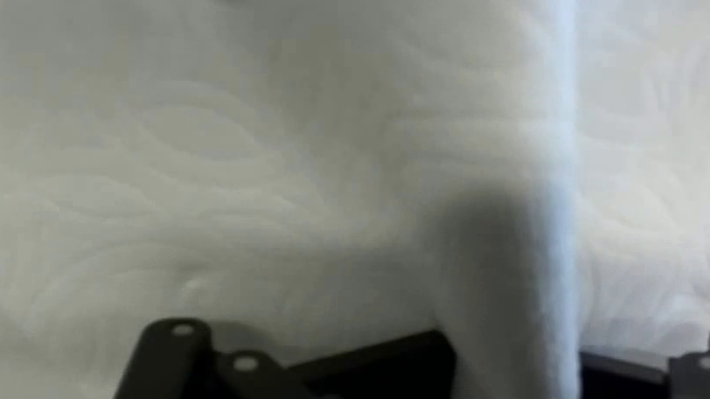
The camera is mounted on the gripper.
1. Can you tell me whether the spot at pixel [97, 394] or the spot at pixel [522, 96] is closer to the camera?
spot at pixel [522, 96]
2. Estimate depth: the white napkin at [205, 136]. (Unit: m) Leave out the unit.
0.128
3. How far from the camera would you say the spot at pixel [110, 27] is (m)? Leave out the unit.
0.119
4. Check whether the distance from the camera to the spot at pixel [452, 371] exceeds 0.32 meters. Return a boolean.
False
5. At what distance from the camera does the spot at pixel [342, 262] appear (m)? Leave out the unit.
0.138
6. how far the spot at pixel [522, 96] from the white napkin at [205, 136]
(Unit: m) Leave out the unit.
0.062
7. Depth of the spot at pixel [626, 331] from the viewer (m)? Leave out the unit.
0.147
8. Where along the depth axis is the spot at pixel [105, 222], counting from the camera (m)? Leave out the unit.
0.129
